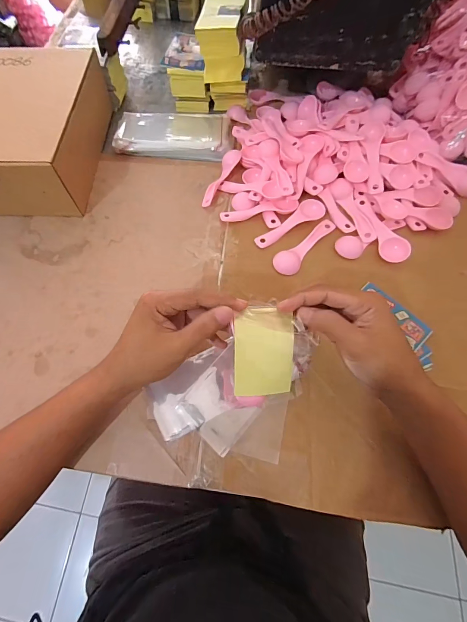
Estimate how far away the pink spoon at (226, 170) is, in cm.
48.0
